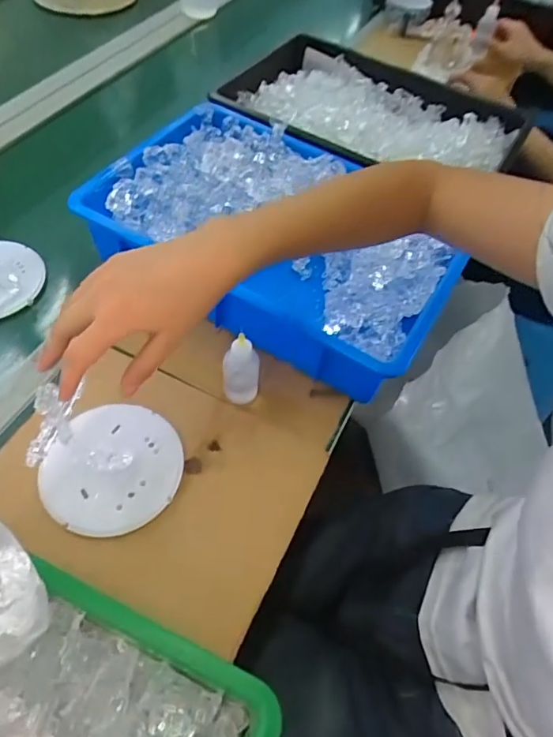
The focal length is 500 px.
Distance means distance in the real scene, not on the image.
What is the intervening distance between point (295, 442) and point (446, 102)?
0.60 metres

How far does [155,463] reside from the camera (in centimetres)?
48.6

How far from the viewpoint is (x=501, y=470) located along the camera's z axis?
3.209ft

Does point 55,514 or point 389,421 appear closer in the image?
point 55,514

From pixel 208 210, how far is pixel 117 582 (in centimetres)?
43.6

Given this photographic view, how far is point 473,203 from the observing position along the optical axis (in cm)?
38.9

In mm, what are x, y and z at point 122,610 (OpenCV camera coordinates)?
(-104, 164, 342)

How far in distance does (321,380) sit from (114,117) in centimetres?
113.1

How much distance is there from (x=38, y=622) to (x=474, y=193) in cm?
41.5

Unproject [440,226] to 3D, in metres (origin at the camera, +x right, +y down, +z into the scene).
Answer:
(0.132, -0.115, 0.406)

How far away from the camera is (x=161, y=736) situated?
0.33 m

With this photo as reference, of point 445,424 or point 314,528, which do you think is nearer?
point 314,528

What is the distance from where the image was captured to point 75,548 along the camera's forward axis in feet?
1.44

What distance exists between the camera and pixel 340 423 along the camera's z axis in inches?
21.16

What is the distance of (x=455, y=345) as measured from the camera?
873mm

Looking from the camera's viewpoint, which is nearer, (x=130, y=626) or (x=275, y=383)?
(x=130, y=626)

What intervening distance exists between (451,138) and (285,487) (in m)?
0.52

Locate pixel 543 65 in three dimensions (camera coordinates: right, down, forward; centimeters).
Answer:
(48.9, -55.7, 92.2)

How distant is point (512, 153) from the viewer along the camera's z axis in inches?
28.27

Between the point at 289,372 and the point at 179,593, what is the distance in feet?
0.82

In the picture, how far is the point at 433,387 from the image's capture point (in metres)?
0.85

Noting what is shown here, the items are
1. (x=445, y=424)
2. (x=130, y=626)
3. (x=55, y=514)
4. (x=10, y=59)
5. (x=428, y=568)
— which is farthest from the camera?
(x=10, y=59)

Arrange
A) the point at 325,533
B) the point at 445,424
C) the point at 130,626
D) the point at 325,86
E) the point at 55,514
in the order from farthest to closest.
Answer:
the point at 445,424, the point at 325,86, the point at 325,533, the point at 55,514, the point at 130,626
